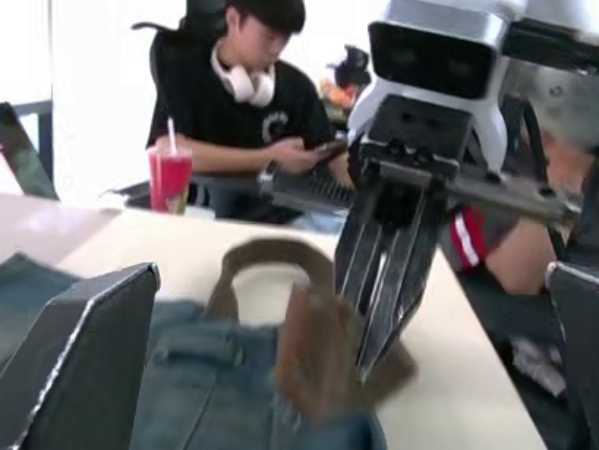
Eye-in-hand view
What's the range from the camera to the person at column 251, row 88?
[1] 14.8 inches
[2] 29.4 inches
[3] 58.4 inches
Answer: 3
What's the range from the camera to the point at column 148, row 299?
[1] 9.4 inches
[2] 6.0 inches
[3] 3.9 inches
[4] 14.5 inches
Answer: 3
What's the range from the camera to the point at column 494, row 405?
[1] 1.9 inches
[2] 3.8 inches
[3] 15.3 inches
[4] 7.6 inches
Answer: 3
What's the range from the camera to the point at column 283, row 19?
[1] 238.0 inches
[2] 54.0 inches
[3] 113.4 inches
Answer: 2
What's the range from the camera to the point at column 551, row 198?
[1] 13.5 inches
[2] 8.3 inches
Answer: 2
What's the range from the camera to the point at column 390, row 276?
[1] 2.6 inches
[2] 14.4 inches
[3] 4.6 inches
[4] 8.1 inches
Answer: 4
